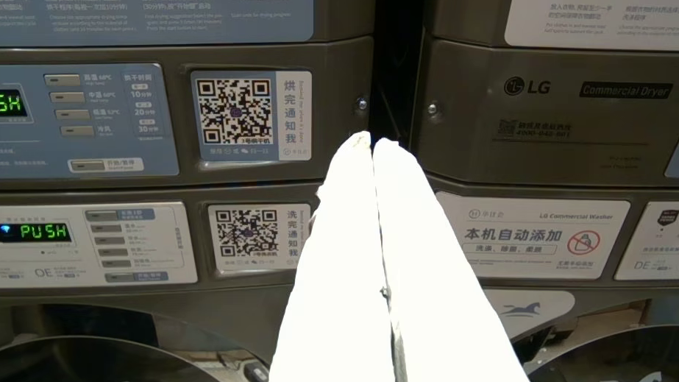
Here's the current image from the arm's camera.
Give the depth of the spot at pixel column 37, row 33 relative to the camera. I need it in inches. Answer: 13.8 in
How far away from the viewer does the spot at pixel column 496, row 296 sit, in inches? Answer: 21.4 in
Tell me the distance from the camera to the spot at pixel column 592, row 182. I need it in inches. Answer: 18.1 in
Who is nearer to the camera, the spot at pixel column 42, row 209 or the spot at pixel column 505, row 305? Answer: The spot at pixel column 42, row 209
